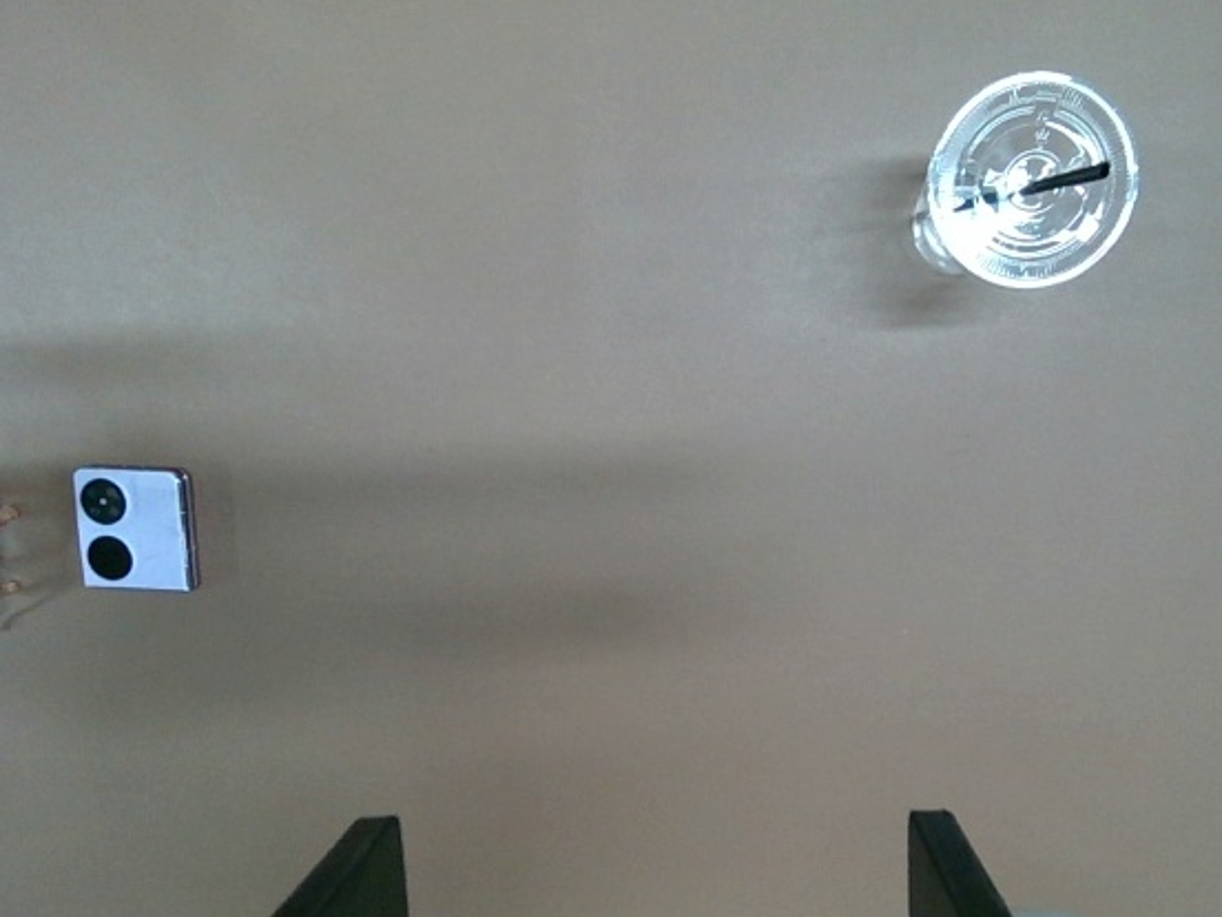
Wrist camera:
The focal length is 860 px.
> How wide must the gripper open to fit around the phone?
8.1 centimetres.
